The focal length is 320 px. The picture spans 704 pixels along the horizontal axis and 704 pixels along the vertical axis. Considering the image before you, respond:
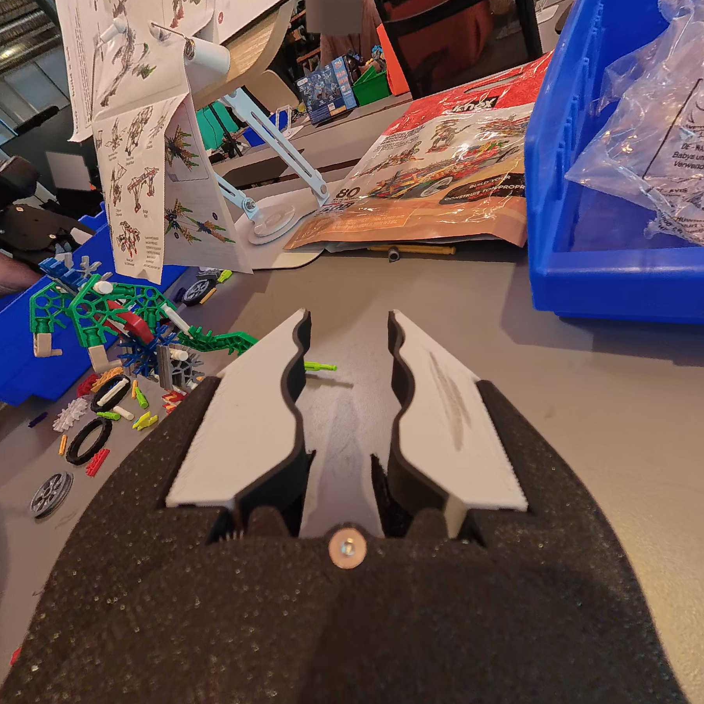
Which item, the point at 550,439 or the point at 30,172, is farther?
the point at 30,172

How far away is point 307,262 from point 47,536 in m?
0.317

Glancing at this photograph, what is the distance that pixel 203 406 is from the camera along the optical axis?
0.083m

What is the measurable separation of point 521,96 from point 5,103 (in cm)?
799.9

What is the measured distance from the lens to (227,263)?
0.325 m

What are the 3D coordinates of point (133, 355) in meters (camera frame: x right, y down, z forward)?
(-0.143, 0.002, 0.206)

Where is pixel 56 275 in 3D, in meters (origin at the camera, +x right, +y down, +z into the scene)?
(-0.161, -0.042, 0.169)

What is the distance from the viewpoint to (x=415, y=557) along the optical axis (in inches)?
2.00

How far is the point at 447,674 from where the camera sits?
4.0cm

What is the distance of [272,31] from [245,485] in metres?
0.272

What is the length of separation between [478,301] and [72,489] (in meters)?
0.363

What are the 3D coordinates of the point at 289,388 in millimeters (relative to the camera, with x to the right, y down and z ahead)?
(-19, 11, 96)

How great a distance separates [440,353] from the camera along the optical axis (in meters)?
0.106

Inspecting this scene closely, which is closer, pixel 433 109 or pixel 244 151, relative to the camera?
pixel 433 109

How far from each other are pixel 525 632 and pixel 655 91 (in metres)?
0.239

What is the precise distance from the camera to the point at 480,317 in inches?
7.97

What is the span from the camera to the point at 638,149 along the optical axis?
150 millimetres

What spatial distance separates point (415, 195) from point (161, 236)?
0.224 meters

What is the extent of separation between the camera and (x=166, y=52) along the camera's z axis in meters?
0.235

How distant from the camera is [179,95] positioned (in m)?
0.229

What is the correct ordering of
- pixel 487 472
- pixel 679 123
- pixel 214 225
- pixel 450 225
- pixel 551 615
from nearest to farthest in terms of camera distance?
pixel 551 615 → pixel 487 472 → pixel 679 123 → pixel 450 225 → pixel 214 225

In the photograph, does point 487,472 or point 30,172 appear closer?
point 487,472

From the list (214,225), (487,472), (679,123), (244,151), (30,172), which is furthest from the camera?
(244,151)
